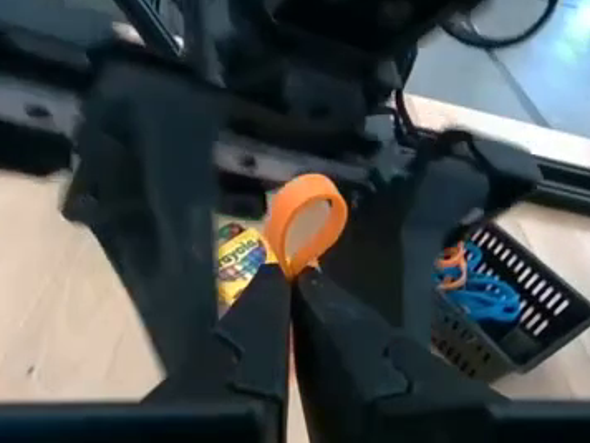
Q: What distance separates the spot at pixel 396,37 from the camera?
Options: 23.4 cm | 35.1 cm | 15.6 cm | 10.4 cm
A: 15.6 cm
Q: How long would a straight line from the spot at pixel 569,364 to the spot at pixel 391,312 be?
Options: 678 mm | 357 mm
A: 357 mm
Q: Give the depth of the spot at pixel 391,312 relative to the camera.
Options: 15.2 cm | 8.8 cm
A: 15.2 cm
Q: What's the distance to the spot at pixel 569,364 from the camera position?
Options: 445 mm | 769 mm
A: 445 mm
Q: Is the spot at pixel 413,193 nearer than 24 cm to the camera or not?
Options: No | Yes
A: Yes
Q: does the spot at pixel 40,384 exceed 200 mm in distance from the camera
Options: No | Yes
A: Yes
